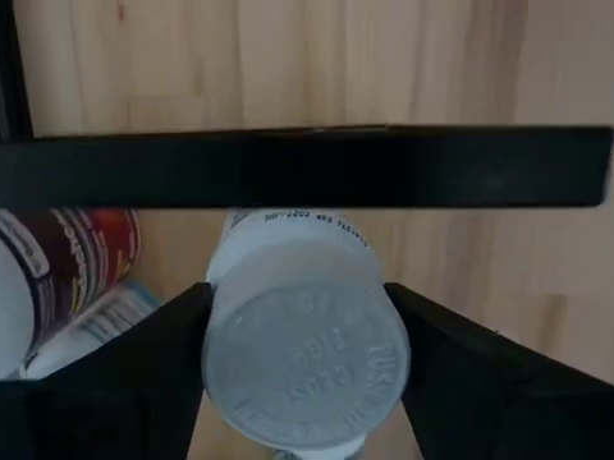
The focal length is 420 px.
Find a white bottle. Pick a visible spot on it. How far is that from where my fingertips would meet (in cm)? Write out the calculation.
Where the fingertips would meet: at (303, 306), depth ≈ 11.0 cm
White bottle: at (306, 349), depth ≈ 8.2 cm
Ahead = object depth - fingertip depth = 8.2 - 11.0 = -2.8 cm
Right of the fingertips ≈ -0.2 cm
Down from the fingertips ≈ 0.4 cm
Distance = sqrt(ahead^2 + right^2 + down^2) = sqrt((-2.8)^2 + (-0.2)^2 + 0.4^2) = 2.8 cm
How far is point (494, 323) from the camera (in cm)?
24.5
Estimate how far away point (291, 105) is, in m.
0.227
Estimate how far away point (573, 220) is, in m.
0.224
